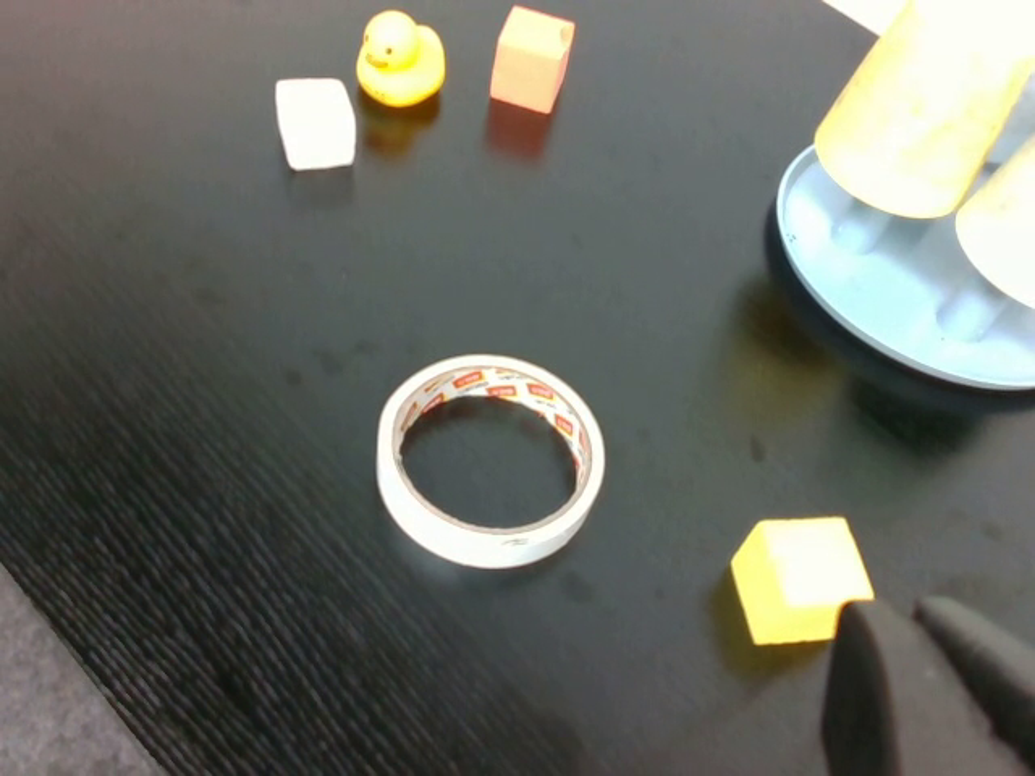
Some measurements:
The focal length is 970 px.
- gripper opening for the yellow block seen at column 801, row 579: 0.047 m
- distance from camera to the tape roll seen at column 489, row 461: 0.387 m
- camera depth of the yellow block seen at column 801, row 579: 0.343 m
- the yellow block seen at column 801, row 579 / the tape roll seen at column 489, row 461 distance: 0.124 m
